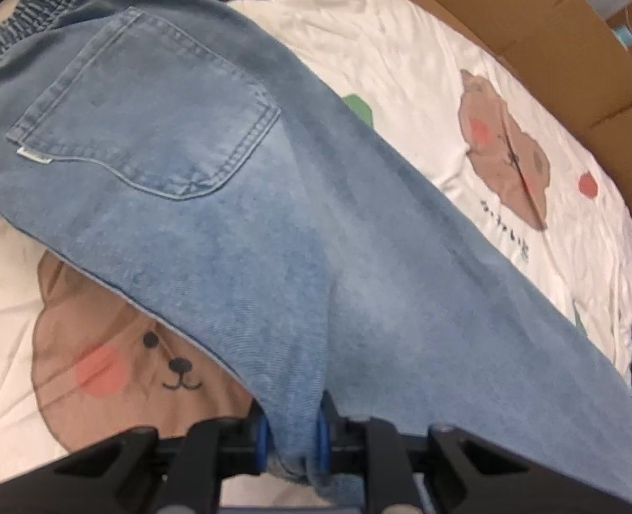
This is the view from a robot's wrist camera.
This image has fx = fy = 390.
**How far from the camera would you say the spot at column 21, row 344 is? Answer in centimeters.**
about 18.9cm

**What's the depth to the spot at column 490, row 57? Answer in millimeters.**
about 516mm

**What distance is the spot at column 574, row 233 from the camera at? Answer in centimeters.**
about 47.4cm

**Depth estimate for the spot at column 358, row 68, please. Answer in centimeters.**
about 36.4cm

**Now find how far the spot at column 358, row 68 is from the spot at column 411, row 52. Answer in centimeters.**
about 11.2cm

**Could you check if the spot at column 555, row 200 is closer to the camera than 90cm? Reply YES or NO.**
YES

